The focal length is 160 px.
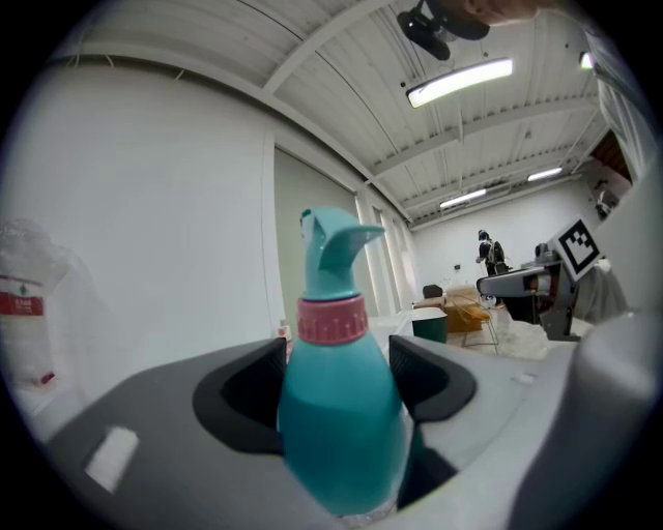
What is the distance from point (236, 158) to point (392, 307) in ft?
7.426

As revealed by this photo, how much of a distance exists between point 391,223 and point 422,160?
1276mm

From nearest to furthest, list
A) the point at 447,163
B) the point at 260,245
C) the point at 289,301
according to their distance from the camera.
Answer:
the point at 260,245 → the point at 289,301 → the point at 447,163

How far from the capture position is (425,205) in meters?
3.634

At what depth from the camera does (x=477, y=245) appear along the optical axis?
3370 millimetres

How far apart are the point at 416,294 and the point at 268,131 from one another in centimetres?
408.2

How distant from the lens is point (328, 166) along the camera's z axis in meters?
1.725

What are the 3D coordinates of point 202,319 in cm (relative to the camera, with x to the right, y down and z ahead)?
(-53.3, 22.5, 50.8)

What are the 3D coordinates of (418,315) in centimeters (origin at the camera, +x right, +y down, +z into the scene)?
(95.4, 57.7, 159.5)

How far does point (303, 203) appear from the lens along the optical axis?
140.6cm

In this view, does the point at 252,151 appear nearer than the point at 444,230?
Yes

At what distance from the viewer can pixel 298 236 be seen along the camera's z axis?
1267 mm

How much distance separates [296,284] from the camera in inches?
44.92

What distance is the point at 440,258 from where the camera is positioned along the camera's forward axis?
13.028ft

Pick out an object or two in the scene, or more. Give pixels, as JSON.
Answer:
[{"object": "spray bottle", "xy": [342, 415]}]

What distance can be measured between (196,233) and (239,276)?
283 mm

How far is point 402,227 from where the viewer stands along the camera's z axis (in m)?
3.722

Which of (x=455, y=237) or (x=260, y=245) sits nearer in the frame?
(x=260, y=245)
